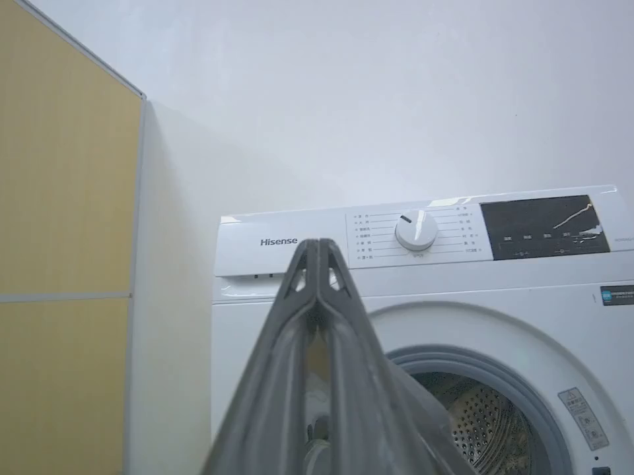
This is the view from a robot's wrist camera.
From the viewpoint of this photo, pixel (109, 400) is 937 mm away.
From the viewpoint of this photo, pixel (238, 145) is 983 mm away.
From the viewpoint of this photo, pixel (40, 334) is 748 mm away.
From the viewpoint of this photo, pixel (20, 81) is 639 mm away.
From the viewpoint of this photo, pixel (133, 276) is 1017 mm away.
